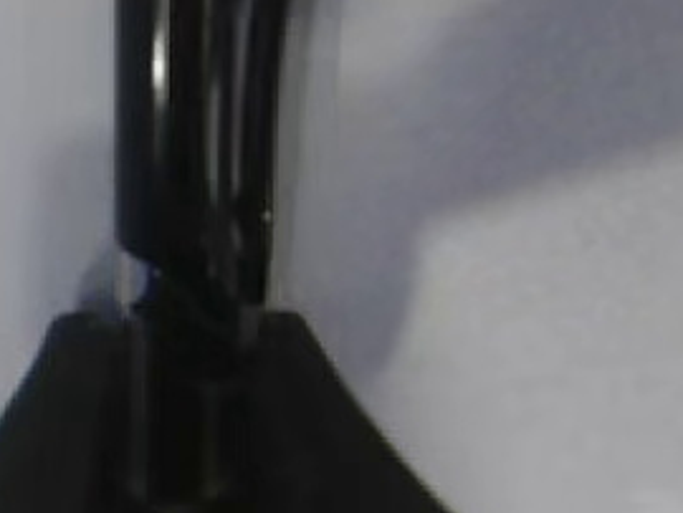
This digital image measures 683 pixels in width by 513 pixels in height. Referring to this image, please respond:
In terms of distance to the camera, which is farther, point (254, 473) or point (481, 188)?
point (481, 188)

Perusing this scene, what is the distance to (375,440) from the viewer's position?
95 mm

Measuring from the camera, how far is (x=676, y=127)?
4.79 inches

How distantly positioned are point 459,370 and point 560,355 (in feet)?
0.033

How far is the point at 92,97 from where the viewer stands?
0.378ft

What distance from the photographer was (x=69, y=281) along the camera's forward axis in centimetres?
12.3

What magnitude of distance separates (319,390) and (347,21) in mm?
35

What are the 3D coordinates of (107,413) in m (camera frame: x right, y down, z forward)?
(-0.018, 0.012, 0.099)

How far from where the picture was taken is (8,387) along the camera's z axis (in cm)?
12.7

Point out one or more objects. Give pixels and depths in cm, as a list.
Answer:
- black pen [190, 39]: 9.9 cm

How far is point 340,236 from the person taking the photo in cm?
12.3

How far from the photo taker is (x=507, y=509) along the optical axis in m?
0.137

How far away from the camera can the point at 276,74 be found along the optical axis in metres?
0.107

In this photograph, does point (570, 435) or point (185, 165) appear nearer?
point (185, 165)

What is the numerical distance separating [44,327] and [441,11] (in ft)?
0.165

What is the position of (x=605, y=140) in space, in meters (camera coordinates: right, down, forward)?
(0.025, -0.011, 0.122)
